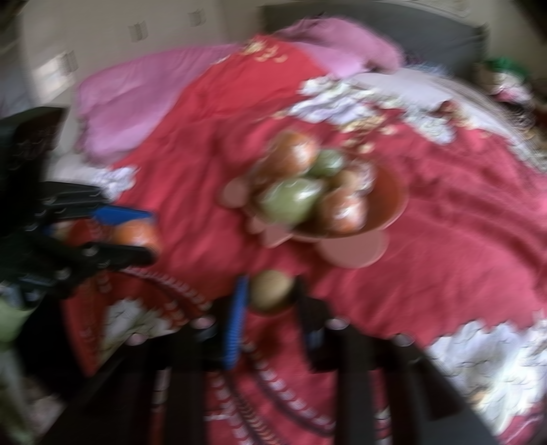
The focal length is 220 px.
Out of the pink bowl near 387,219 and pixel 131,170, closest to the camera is the pink bowl near 387,219.
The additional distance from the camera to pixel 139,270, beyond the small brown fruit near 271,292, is 7.1 cm.
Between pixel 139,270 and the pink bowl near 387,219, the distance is 21.5 cm.
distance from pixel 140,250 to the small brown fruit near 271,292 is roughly 9.7 cm
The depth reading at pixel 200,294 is 15.5 cm.
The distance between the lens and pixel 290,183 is 17.1 cm.
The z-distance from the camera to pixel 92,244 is 11.1 cm.
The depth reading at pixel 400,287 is 12.2 cm.
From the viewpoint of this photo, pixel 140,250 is 13.4 cm away.
